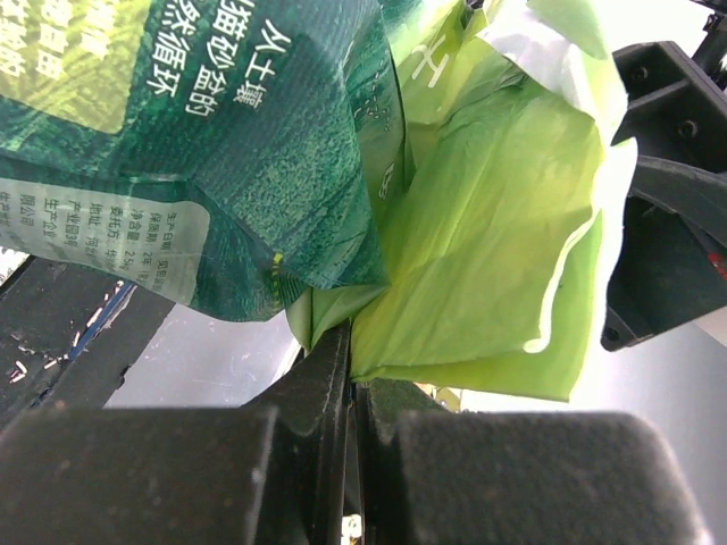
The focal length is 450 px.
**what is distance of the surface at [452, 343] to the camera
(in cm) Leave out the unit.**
8.9

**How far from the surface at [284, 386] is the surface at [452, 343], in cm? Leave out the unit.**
3.4

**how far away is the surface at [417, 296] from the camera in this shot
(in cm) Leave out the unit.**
9.9

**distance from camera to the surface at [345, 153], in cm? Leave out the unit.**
9.0

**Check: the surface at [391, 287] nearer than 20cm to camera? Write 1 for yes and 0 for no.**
1

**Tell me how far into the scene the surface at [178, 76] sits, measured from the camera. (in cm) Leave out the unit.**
7.7

